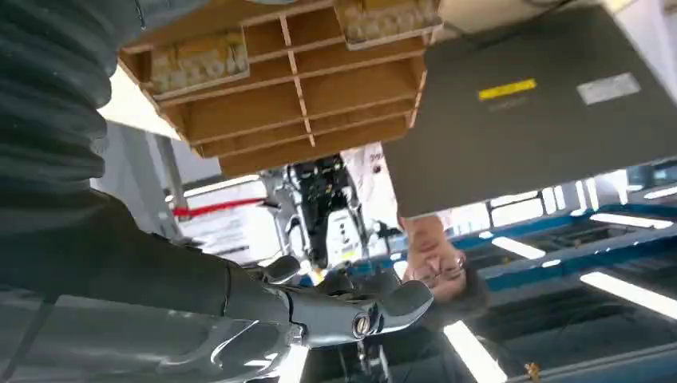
[request] Check whether the distance from the camera to pixel x=226, y=242 exceeds 10 ft. Answer yes or no.
[reply] yes
[request] How far does pixel x=191, y=107 lie from the point of view of this shot? Tell me briefly.
[reply] I'd estimate 0.9 ft.
[request] Give me the depth of pixel x=338, y=244. Tell me briefly.
[reply] Pixel x=338, y=244 sits about 7.4 ft away.
[request] At what distance from the camera does pixel x=489, y=75 appear? Tell me briefly.
[reply] Approximately 1.5 ft.
[request] I'd like the distance from the camera to pixel x=321, y=208. Tell me briefly.
[reply] 7.6 ft or so.
[request] distance from pixel x=191, y=107 to pixel x=226, y=242? Tell me briefly.
[reply] That's roughly 24.5 ft.
[request] I'd like the distance from the camera to pixel x=172, y=219. Tell me briefly.
[reply] It's 5.0 ft away.
[request] Let me know the depth of pixel x=260, y=253. Tell me briefly.
[reply] Around 23.9 ft.
